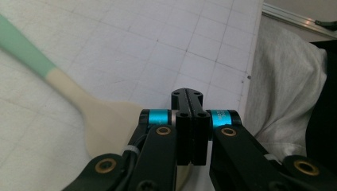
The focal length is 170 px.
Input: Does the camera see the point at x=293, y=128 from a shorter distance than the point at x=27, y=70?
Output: nope
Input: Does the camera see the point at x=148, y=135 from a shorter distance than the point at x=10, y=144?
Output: yep
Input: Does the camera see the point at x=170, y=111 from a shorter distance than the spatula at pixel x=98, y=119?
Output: yep
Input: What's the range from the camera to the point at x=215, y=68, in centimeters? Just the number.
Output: 12.8
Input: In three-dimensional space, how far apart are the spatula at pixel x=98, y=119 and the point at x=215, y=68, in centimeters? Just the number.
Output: 8.8
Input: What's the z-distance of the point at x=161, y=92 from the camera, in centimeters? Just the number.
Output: 11.7
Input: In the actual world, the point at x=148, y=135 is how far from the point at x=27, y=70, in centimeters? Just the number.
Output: 10.5
